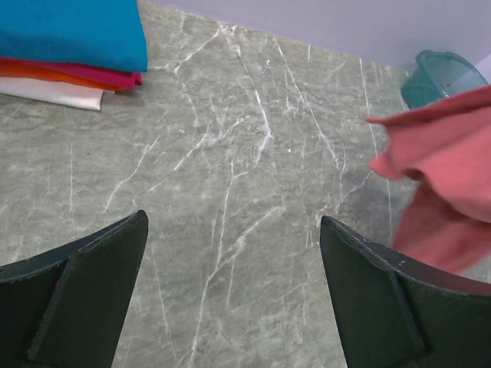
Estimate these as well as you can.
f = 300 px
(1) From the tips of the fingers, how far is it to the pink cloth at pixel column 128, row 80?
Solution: I'd put it at 316 millimeters.
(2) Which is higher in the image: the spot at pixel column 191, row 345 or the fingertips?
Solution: In the image, the fingertips appear higher than the spot at pixel column 191, row 345.
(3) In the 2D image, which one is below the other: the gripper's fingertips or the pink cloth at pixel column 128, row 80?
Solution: The gripper's fingertips appear below the pink cloth at pixel column 128, row 80 in the 2D image.
